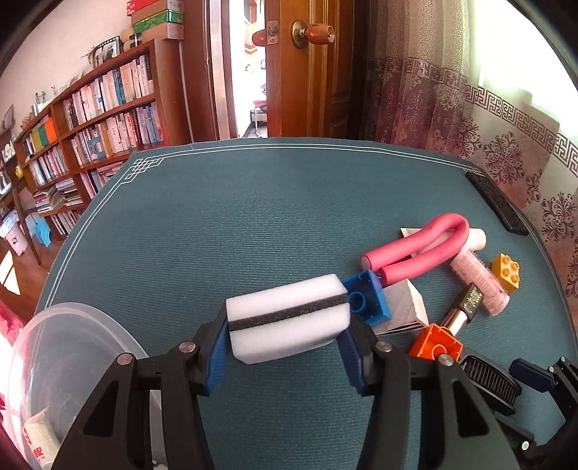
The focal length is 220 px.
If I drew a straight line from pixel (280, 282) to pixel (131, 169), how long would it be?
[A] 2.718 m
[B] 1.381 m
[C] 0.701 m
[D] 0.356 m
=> D
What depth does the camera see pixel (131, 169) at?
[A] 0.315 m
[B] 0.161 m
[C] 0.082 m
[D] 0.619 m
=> A
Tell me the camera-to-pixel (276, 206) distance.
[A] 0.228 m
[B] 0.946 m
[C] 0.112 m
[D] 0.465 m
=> A
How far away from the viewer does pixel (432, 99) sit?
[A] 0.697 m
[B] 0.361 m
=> B
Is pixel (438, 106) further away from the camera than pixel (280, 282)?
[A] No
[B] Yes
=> B
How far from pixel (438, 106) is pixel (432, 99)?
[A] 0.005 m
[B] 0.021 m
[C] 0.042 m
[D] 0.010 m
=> B
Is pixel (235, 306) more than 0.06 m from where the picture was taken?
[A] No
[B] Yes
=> B
